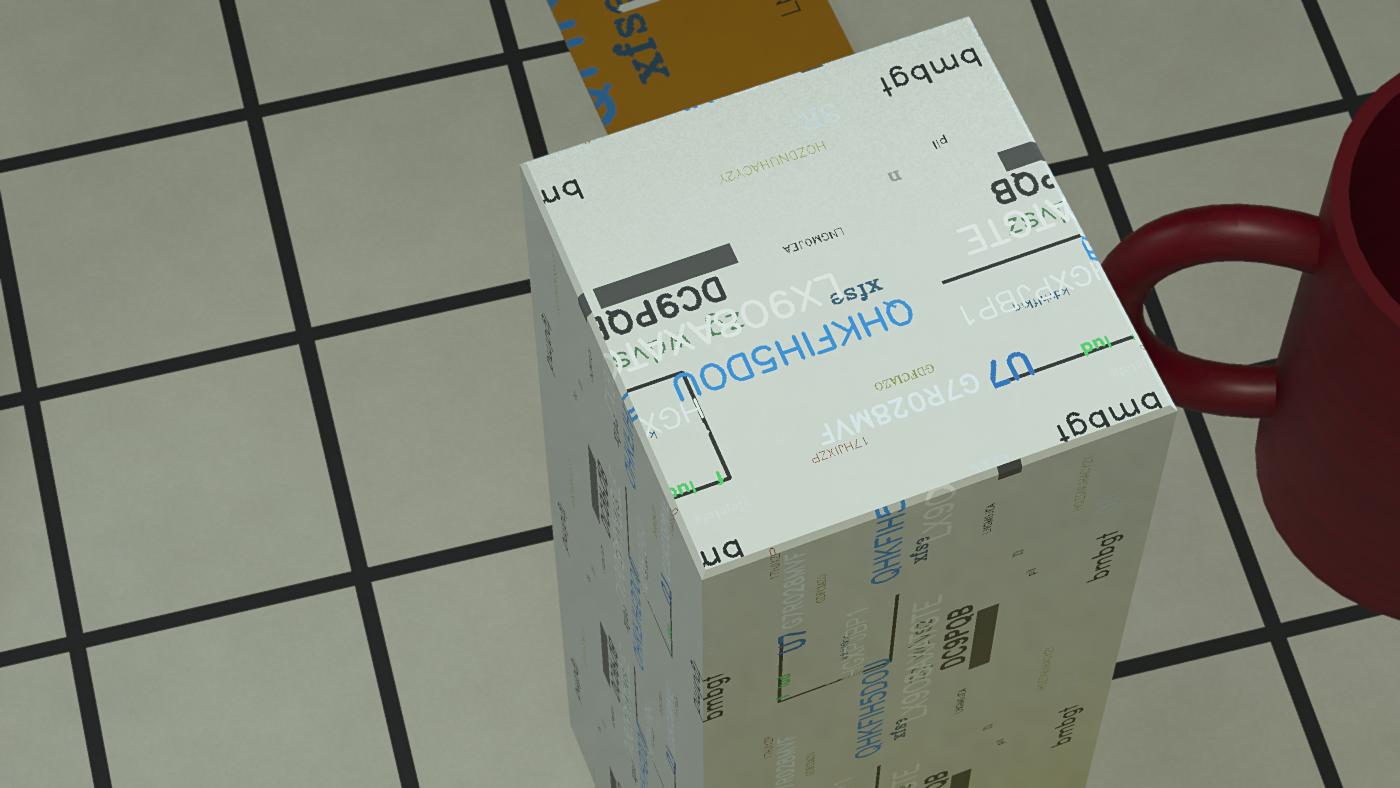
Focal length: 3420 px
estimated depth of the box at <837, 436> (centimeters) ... 44.2
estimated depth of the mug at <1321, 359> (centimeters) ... 59.5
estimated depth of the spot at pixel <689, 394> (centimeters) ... 44.5
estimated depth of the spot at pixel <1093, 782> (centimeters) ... 62.2
